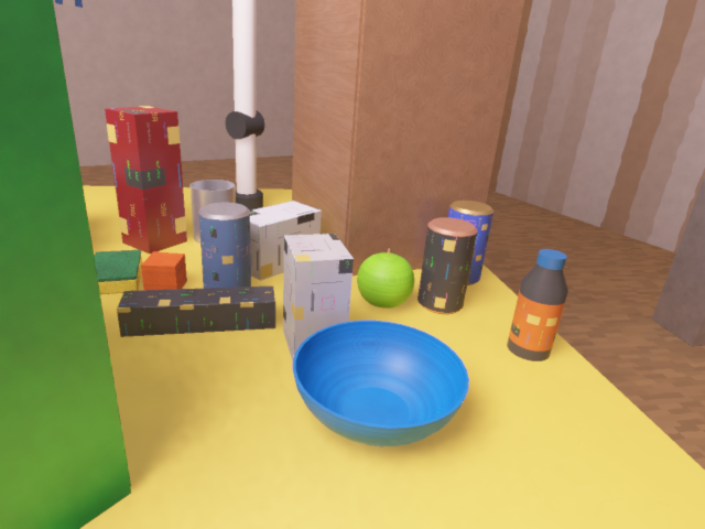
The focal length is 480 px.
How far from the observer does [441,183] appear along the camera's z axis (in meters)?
0.745

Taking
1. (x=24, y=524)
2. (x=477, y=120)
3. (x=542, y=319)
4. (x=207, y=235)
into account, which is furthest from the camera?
(x=477, y=120)

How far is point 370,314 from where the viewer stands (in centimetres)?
64.7

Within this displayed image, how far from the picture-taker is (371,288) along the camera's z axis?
63.0cm

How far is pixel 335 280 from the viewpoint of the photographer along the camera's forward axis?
50.2 centimetres

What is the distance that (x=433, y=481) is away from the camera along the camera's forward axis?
39.8 cm

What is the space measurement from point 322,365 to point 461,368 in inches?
5.51

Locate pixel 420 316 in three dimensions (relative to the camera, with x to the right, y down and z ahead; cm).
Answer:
(9.3, 7.2, 65.1)

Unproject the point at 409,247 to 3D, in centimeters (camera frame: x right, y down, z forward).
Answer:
(9.2, -2.8, 77.2)

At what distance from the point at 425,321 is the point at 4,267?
487 millimetres

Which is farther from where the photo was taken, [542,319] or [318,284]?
[542,319]

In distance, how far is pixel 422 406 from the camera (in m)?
0.472

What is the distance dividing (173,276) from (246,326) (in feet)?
0.456

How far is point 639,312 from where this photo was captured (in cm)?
206.7

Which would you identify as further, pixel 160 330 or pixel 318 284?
pixel 160 330

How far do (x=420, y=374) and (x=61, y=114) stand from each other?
1.271ft

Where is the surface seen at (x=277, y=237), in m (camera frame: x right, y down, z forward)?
(-0.113, -0.040, 0.713)

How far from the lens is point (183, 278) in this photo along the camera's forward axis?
0.677 meters

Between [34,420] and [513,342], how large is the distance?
0.486 m

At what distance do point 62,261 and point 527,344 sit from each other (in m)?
0.484

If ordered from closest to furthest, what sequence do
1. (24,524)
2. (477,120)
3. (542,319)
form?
(24,524) < (542,319) < (477,120)

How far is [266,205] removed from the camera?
3.479ft

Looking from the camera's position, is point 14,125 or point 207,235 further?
point 207,235
